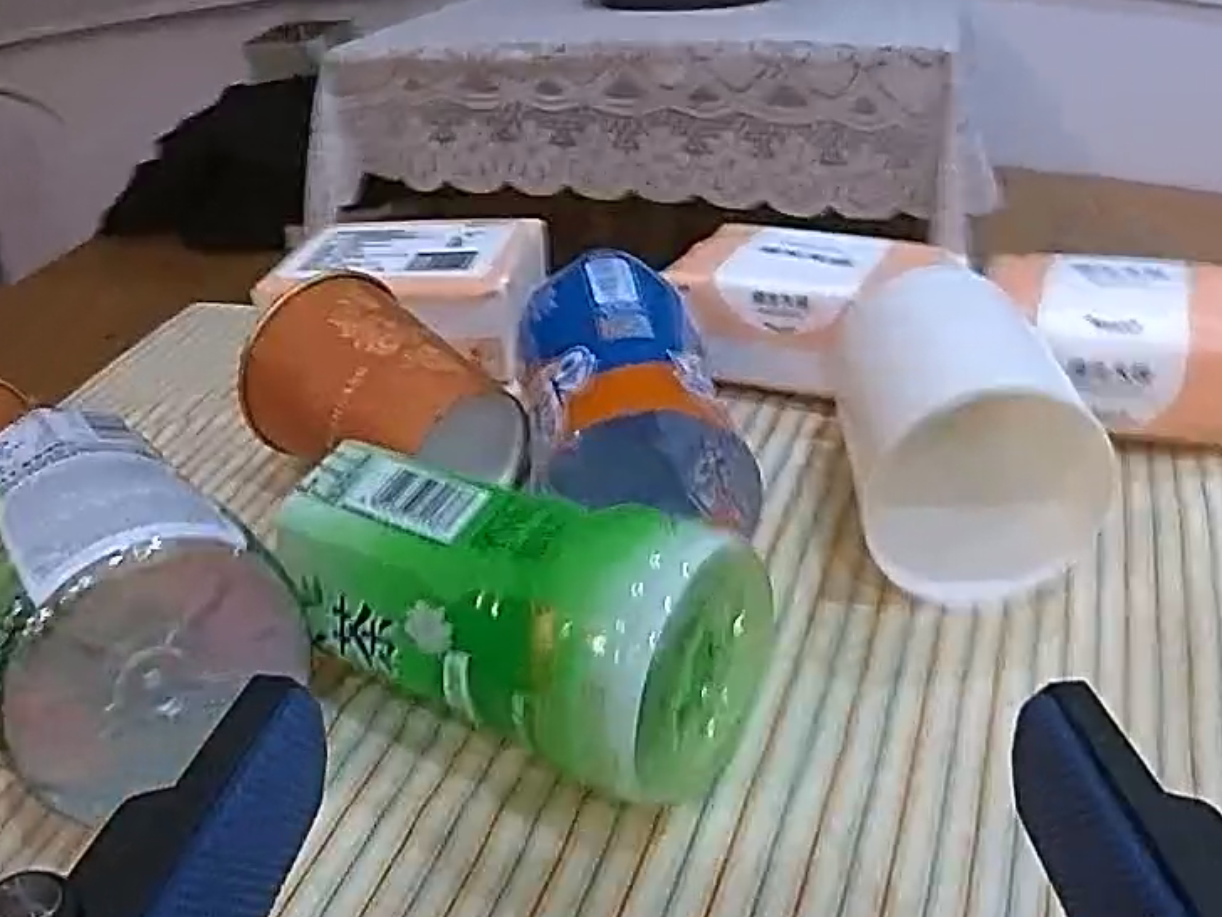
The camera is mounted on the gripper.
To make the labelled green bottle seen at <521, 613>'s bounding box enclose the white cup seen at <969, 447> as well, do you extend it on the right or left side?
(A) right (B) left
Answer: (A)
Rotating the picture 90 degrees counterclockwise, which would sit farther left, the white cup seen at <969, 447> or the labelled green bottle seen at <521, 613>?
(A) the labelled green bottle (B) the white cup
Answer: (B)
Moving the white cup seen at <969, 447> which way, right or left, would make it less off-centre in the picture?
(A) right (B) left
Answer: (B)
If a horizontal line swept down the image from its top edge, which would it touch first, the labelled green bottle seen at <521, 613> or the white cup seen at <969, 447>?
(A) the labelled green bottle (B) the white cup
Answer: (B)
